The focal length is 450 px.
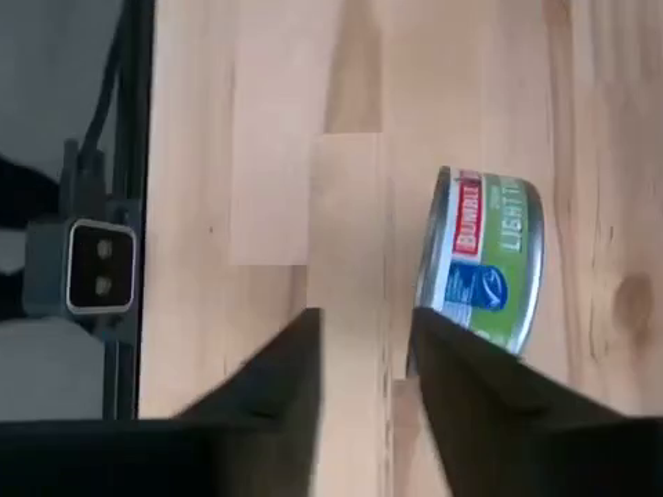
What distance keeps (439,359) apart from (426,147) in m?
0.165

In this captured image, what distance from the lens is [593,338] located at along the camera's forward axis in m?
0.209

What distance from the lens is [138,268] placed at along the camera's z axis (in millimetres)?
248

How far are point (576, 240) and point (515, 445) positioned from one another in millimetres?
183

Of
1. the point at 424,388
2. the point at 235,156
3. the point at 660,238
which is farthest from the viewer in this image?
the point at 235,156

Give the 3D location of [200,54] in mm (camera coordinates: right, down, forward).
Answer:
(-75, -112, 258)

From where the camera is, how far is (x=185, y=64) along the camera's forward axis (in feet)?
0.850

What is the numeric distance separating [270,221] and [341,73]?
88mm

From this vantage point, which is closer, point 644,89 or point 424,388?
point 424,388

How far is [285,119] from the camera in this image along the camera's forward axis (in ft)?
0.804

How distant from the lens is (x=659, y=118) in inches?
8.32

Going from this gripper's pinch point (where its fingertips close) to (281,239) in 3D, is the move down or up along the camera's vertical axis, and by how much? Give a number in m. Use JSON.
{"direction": "up", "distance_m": 0.024}

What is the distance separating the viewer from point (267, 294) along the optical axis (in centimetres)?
23.9

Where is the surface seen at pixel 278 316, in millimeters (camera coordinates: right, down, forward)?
(-28, 36, 237)

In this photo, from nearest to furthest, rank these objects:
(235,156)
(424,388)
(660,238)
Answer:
(424,388) < (660,238) < (235,156)

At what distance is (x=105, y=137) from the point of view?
0.247 m

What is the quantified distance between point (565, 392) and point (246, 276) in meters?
0.194

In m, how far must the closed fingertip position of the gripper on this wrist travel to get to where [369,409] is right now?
0.131

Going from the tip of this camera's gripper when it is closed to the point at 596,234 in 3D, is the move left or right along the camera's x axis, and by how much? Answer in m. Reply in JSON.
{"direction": "right", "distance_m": 0.115}

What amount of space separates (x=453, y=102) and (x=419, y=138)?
0.025 meters

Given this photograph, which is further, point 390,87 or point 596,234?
point 390,87

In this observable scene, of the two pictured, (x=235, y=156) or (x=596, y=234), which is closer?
(x=596, y=234)

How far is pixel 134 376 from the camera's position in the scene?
9.74 inches

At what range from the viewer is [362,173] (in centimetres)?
23.5

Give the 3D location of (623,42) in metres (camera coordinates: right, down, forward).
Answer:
(0.142, -0.100, 0.217)

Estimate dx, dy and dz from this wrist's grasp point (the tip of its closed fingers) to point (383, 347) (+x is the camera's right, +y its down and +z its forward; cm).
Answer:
(1.6, 3.1, 11.7)

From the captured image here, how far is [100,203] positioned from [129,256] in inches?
1.20
